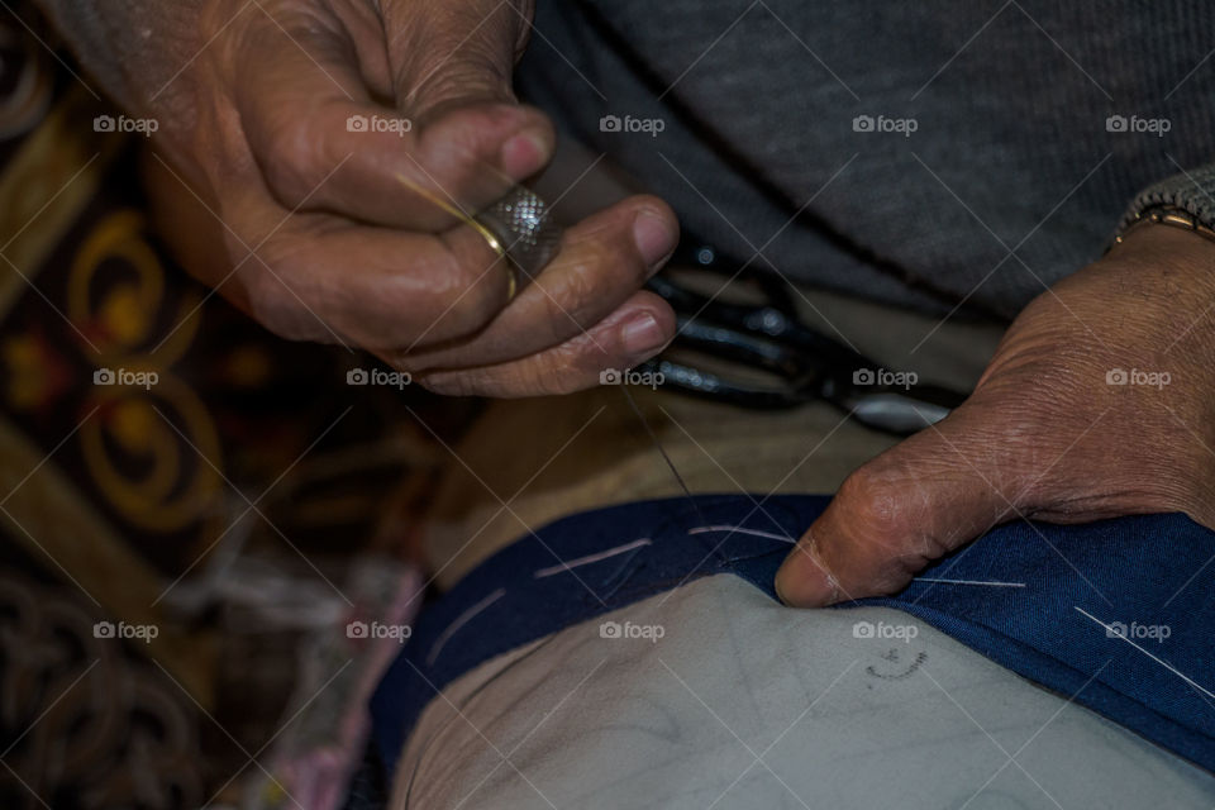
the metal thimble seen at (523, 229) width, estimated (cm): 2.0
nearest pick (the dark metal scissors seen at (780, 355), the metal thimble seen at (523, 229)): metal thimble
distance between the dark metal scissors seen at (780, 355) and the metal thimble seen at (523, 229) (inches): 4.4
